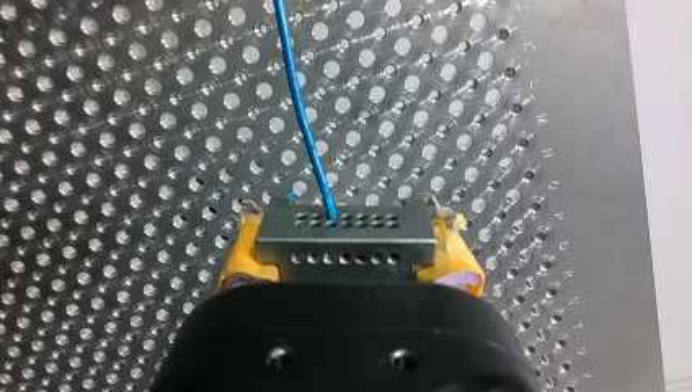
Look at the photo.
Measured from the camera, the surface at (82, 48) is 27 cm away.
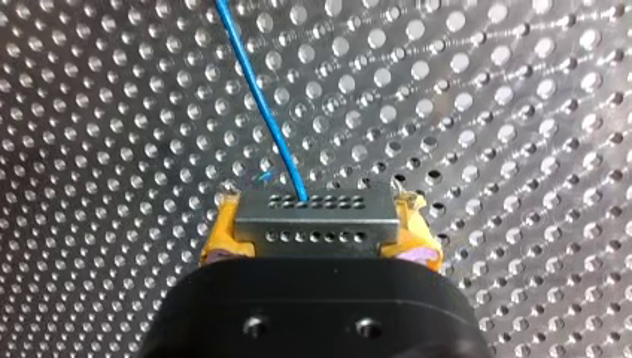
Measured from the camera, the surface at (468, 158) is 25 cm away.
